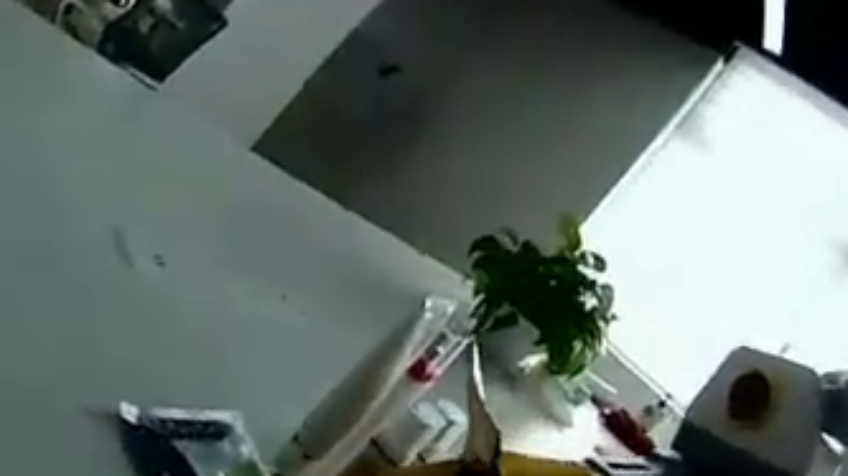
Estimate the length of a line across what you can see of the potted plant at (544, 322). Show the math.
True size: about 28.9 cm
Edges: (538, 244), (548, 371)
Size in pixels = sqrt((548 - 538)^2 + (371 - 244)^2) = 127 px
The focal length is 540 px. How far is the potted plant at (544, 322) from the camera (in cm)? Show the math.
Distance from the camera = focal length * true size / size in pixels = 540 * 28.9 / 127 = 122.9 cm
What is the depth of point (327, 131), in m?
3.582
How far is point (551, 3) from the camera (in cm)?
334.7
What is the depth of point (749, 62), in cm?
276.3
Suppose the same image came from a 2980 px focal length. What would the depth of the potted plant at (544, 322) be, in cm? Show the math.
Distance from the camera = focal length * true size / size in pixels = 2980 * 28.9 / 127 = 678.1 cm
